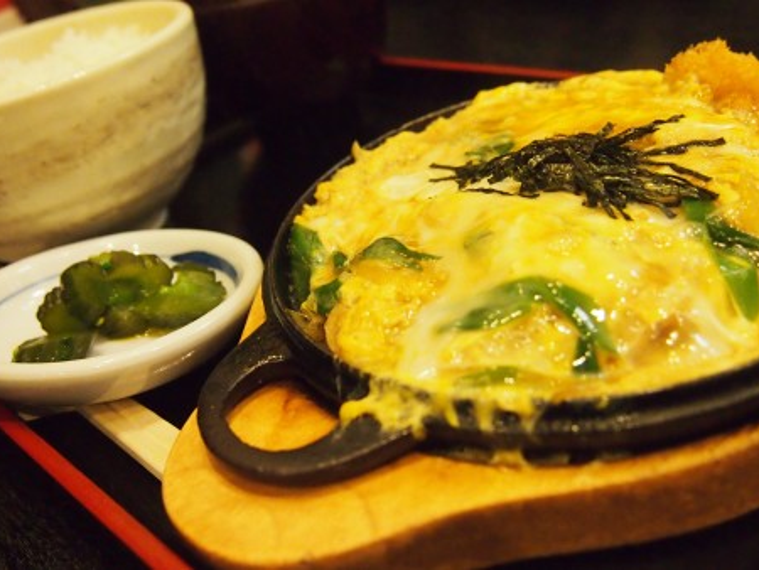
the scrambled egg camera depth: 279 millimeters
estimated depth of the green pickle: 370 millimeters
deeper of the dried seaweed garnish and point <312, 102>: Point <312, 102>
